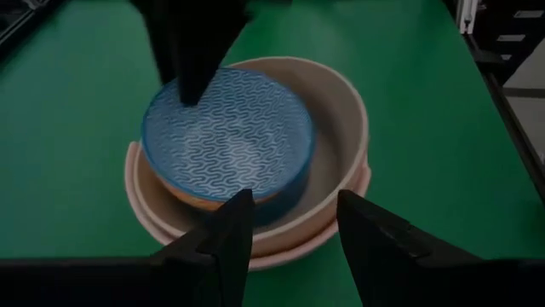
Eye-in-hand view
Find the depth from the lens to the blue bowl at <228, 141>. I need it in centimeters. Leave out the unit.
18.9
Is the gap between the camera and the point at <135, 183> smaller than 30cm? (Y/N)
Y
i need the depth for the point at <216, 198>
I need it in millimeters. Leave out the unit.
167
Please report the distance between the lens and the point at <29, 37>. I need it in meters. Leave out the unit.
0.490
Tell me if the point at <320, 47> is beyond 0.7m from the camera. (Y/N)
N
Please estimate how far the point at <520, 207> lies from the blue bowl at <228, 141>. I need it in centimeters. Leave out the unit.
29.7
